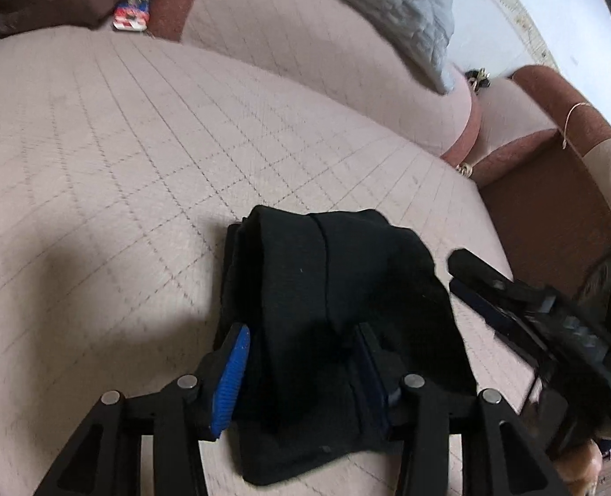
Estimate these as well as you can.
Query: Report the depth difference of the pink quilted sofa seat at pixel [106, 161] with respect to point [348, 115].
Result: -0.254 meters
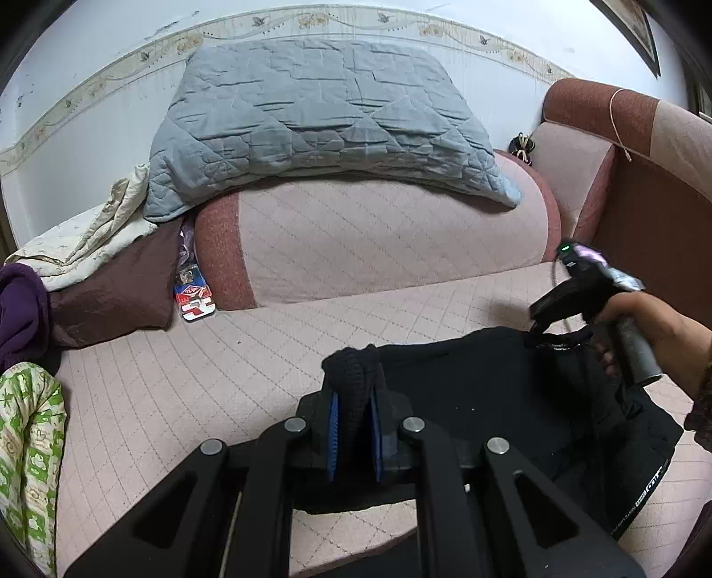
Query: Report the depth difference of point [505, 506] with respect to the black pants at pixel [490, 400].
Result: -0.206 meters
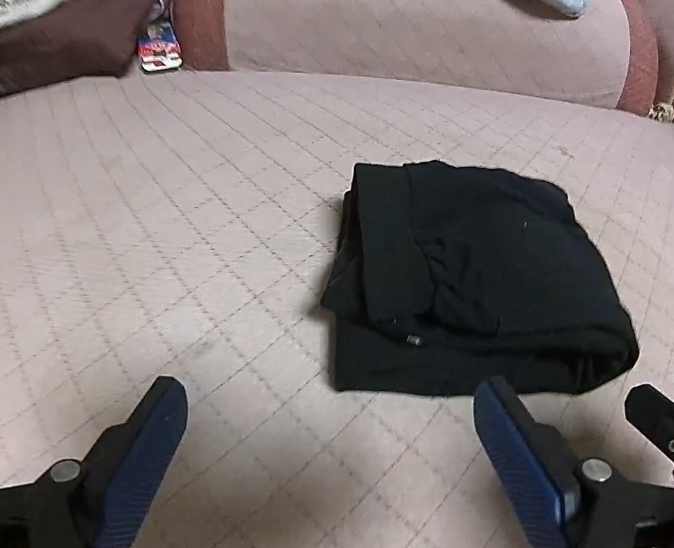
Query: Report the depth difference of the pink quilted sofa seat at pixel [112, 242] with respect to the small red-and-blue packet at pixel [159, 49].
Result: -0.217 meters
